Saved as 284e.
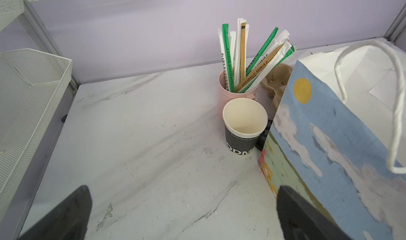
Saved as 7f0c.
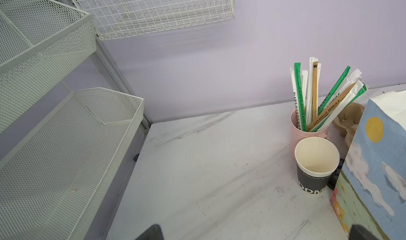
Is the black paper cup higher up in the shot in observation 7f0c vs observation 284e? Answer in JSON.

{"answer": "no"}

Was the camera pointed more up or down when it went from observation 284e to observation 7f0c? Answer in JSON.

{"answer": "up"}

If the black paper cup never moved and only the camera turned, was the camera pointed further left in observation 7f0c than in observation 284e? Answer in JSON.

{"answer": "yes"}

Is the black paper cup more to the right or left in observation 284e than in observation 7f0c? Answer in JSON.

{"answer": "left"}

